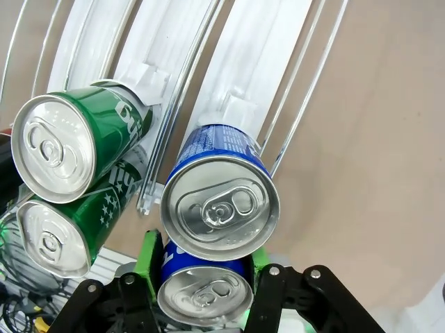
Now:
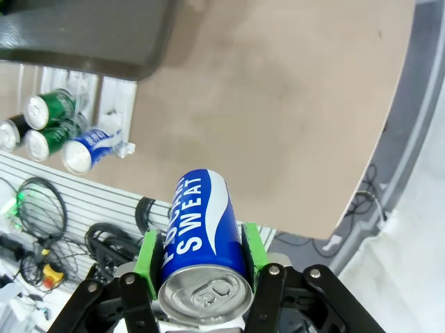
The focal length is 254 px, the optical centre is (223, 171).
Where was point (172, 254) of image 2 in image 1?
on the gripper
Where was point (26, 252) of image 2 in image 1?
[10, 294]
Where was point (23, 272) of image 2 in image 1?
[7, 318]
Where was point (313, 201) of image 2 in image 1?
[422, 272]
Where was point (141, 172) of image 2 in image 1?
hidden
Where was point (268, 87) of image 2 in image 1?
[433, 142]
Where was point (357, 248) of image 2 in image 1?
hidden
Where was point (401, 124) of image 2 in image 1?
hidden
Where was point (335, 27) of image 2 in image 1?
out of view
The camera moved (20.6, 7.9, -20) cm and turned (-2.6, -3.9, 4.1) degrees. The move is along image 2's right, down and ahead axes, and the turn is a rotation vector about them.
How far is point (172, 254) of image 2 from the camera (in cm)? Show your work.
In image 1: it moves with the camera, so can't triangulate
Depth by eye ≈ 12.1 cm
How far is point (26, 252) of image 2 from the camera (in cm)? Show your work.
In image 1: (10, 294)
Lens distortion: too large to triangulate
Depth by eye ≈ 78.3 cm
